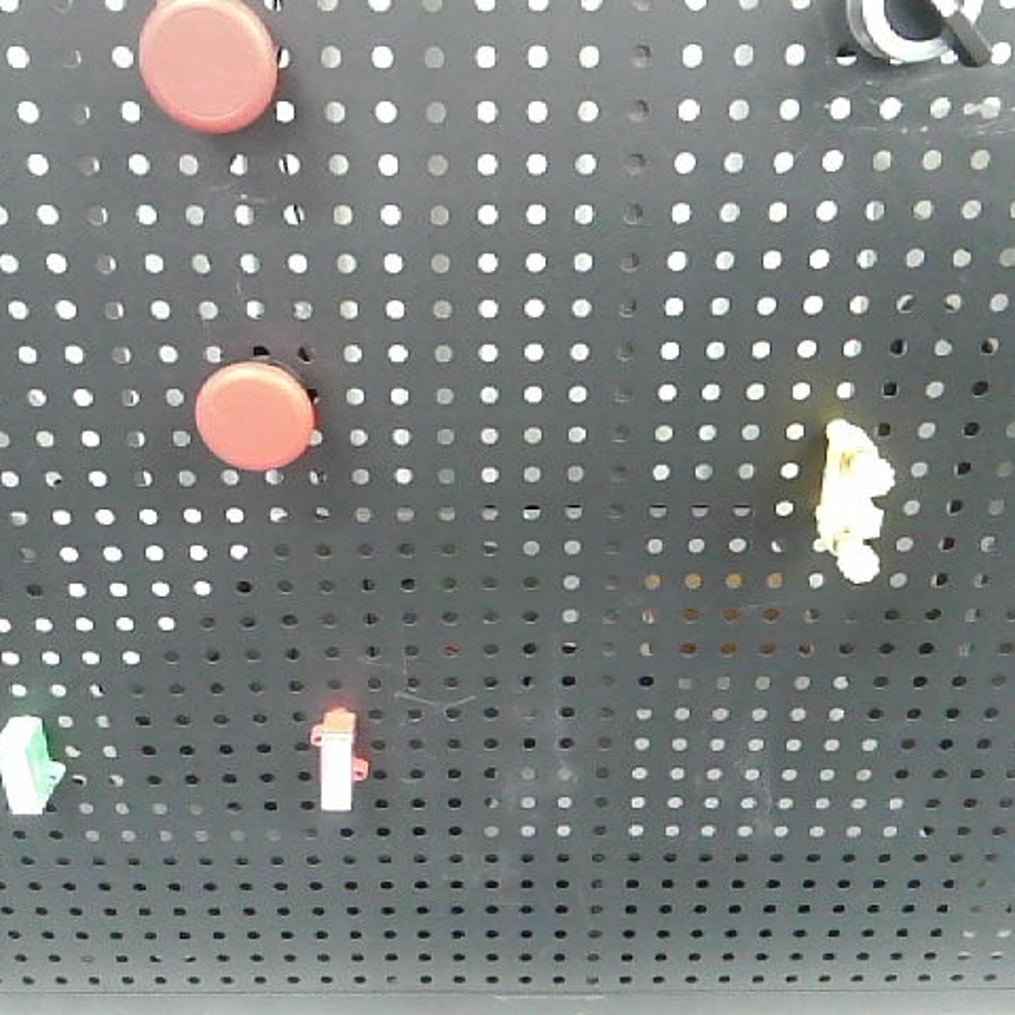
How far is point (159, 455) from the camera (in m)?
0.375
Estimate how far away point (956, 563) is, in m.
0.405
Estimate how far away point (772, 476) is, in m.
0.384
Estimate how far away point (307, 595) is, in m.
0.404
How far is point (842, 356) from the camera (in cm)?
36.5
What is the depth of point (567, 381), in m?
0.366
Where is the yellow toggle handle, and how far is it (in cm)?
(861, 472), 34.4 cm
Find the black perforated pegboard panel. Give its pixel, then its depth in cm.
(576, 303), 35.3 cm
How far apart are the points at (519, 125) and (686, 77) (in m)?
0.054
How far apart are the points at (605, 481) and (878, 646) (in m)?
0.136
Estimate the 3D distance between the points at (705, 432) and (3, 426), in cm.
25.2
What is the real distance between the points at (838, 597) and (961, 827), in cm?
13.6
